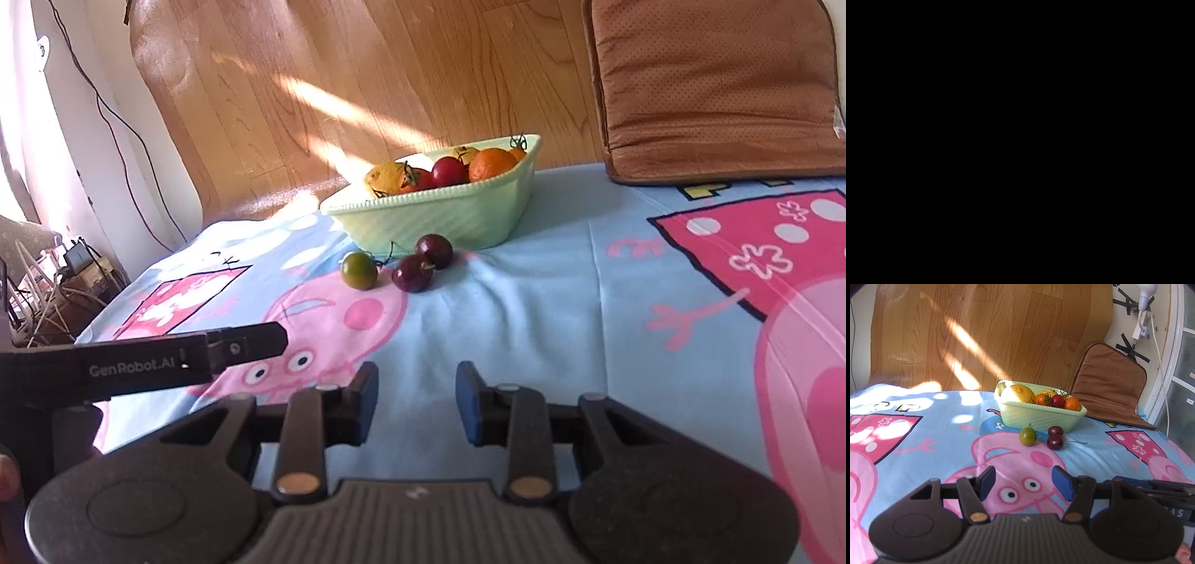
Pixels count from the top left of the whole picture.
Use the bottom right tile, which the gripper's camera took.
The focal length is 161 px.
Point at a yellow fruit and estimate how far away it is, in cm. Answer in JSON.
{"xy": [1018, 393], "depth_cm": 28.5}
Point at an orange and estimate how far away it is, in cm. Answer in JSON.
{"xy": [1072, 403], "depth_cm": 29.6}
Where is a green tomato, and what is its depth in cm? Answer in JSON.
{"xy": [1027, 436], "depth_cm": 23.9}
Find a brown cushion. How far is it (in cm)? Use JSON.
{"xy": [1108, 380], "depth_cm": 50.9}
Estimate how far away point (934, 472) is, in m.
0.164
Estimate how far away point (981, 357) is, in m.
0.408
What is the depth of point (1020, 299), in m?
0.318
